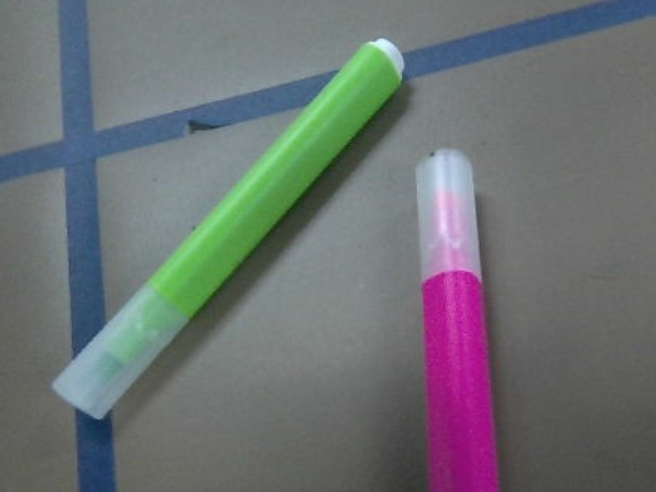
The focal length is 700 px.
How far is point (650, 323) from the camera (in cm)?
17.9
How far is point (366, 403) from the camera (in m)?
0.181
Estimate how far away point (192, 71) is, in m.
0.226
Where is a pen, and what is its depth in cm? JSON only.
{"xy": [117, 356], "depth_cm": 18.1}
